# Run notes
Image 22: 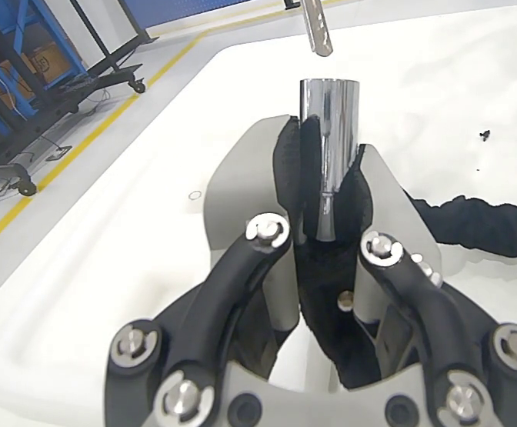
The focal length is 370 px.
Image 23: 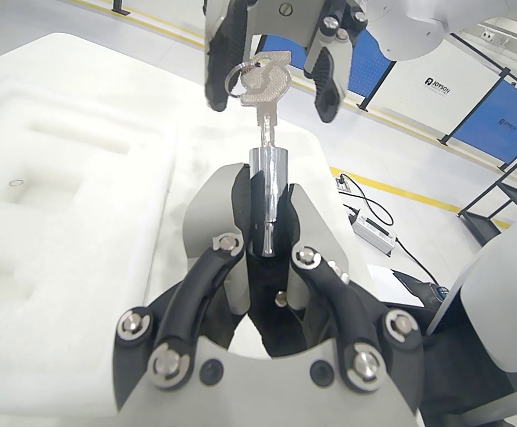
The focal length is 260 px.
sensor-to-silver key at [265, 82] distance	0.12 m
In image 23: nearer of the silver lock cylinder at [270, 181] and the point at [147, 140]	The silver lock cylinder at [270, 181]
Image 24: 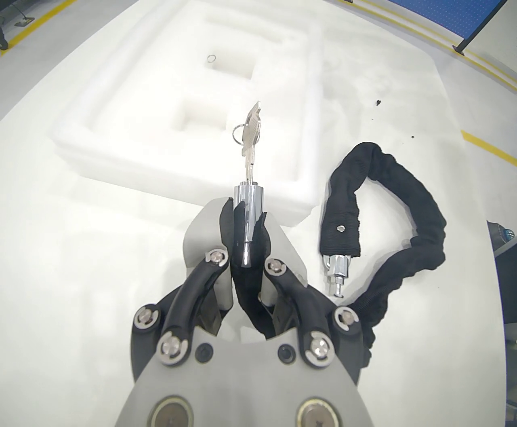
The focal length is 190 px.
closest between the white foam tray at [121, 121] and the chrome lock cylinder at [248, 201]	The chrome lock cylinder
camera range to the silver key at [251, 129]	0.13 m
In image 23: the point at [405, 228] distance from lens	1.69 m
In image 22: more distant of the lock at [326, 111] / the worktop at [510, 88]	The worktop
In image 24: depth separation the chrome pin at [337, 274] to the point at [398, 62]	0.20 m
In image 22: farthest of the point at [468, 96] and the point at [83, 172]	The point at [83, 172]
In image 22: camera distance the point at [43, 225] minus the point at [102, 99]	-0.99 m
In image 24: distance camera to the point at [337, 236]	0.17 m
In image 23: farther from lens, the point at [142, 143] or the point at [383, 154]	The point at [383, 154]
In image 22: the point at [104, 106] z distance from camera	2.57 m
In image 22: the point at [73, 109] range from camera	2.50 m
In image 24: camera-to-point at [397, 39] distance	0.40 m
